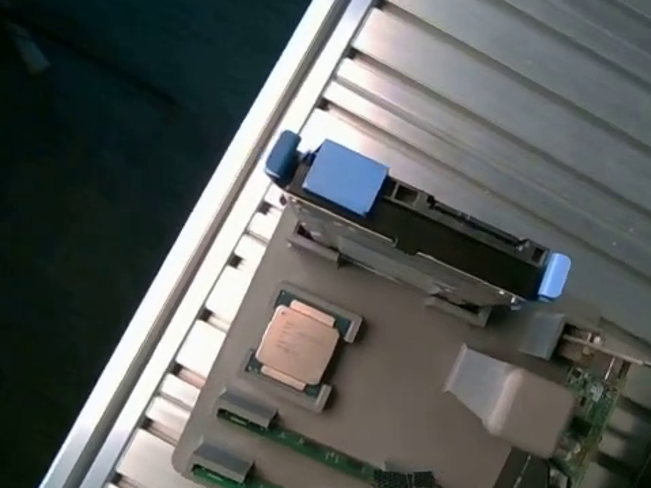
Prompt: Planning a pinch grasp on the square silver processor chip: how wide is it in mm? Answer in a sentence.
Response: Side to side, the width of the square silver processor chip is about 42 millimeters.

